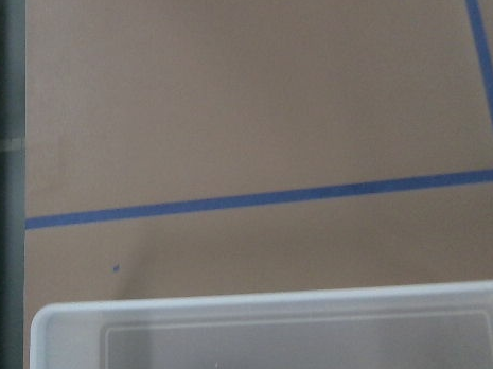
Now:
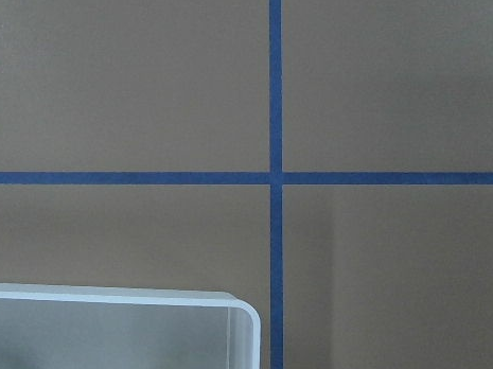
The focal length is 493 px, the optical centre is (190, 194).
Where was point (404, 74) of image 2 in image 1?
out of view
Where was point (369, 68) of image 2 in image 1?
out of view
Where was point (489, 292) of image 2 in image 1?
out of view
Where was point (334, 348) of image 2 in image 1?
out of view
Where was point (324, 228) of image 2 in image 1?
out of view
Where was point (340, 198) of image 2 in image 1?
out of view
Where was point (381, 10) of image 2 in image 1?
out of view
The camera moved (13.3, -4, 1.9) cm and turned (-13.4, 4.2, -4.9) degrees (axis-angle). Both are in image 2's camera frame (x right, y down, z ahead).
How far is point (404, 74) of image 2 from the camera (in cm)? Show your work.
Match in image 1: out of view, so can't triangulate
Estimated depth ≈ 39.8 cm
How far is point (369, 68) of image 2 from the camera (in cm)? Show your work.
Match in image 1: out of view, so can't triangulate
Estimated depth ≈ 40.0 cm
